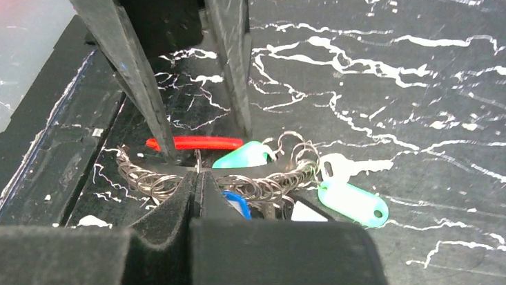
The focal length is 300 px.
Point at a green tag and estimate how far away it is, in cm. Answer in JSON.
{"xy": [350, 200], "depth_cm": 21.5}
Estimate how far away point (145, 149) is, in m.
0.275
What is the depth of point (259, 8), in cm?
34.3
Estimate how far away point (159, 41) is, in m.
0.178
